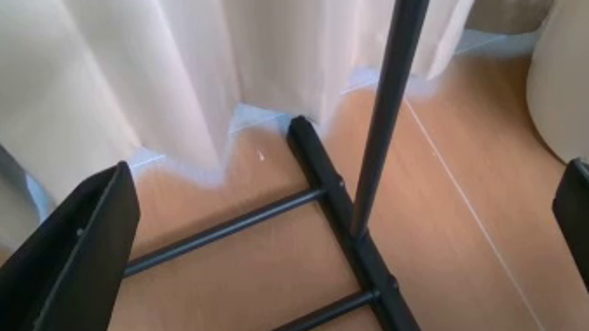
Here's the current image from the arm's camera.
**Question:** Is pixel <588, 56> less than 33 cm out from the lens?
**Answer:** no

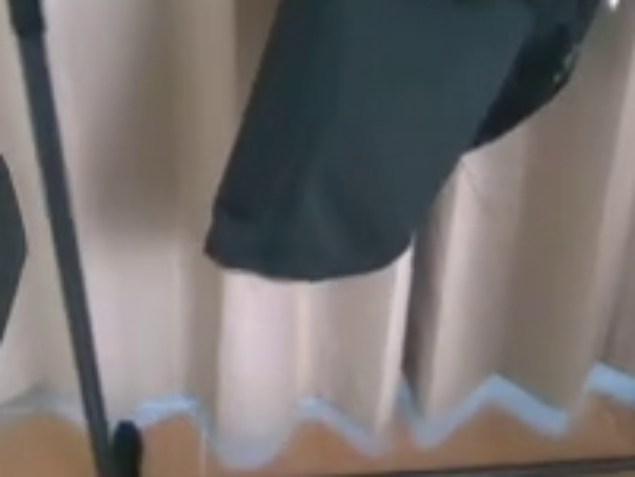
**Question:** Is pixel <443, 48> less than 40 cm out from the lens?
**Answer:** no

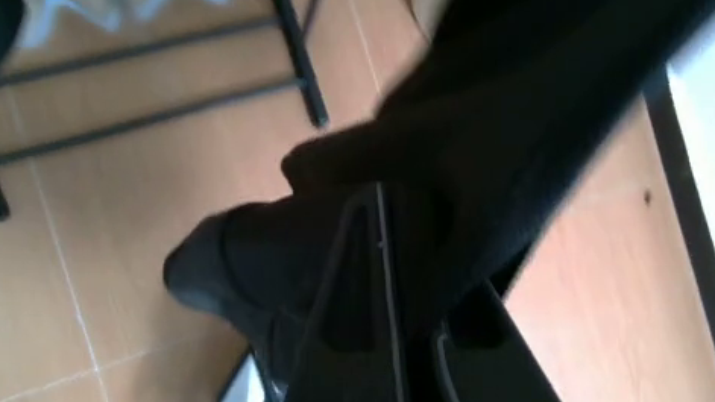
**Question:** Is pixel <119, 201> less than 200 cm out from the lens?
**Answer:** yes

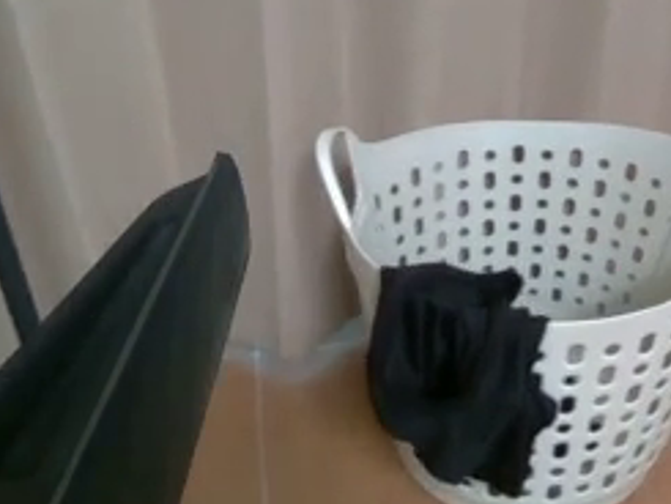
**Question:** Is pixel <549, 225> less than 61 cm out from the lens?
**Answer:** no

